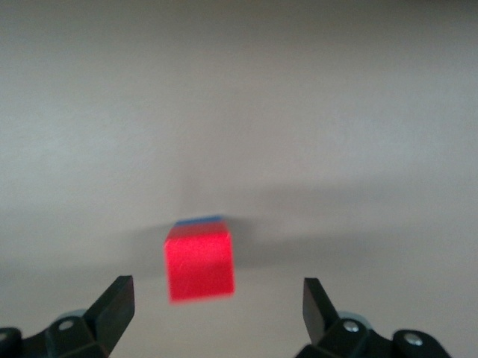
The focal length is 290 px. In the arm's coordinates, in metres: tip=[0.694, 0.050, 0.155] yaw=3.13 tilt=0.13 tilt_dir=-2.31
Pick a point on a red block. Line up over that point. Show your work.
Red block: at (198, 247)
Where the gripper would land: (219, 256)
Error right in the picture ≈ -0.016 m
Error up in the picture ≈ 0.007 m
Picture right, in the arm's axes = (cos(yaw), sin(yaw)) = (cos(3.13), sin(3.13)) = (-1.000, 0.012)
Picture up, in the arm's axes = (-sin(yaw), cos(yaw)) = (-0.012, -1.000)
Move = error right × picture right + error up × picture up = -0.016 × (-1.000, 0.012) + 0.007 × (-0.012, -1.000) = (0.016, -0.007) m
Target = tip + move = (0.694, 0.050) + (0.016, -0.007) = (0.710, 0.043) m
Distance to move = √(0.016² + (-0.007)²) = 0.017 m
Already lined up (within 0.02 m)? 0.017 < 0.02, so yes
